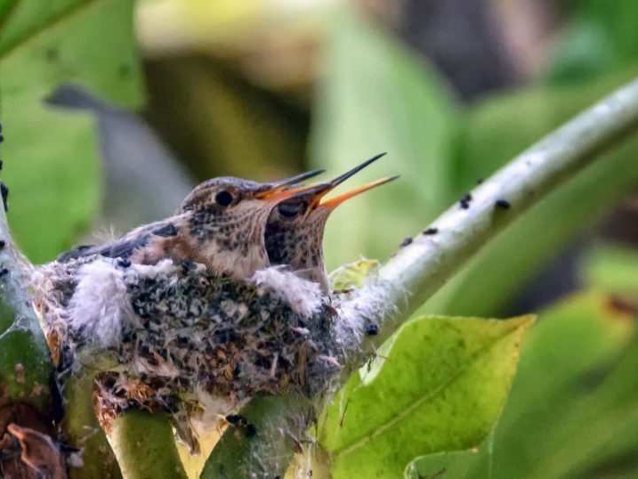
Input: which is deeper the hummingbird at (205, 228) or pixel (369, 403)
A) pixel (369, 403)
B) the hummingbird at (205, 228)
Output: B)
Input: Which of pixel (612, 125) and pixel (553, 327) is at the front, depth-wise?
A) pixel (612, 125)
B) pixel (553, 327)
Output: A)
Input: Depth estimate for the hummingbird nest at (188, 332), please.
A) 20.5 cm
B) 44.3 cm
Output: A)
Input: What depth does the camera see pixel (5, 287) at?
A) 7.5 cm
B) 11.2 cm
C) 16.7 cm
D) 5.0 cm
Output: C)
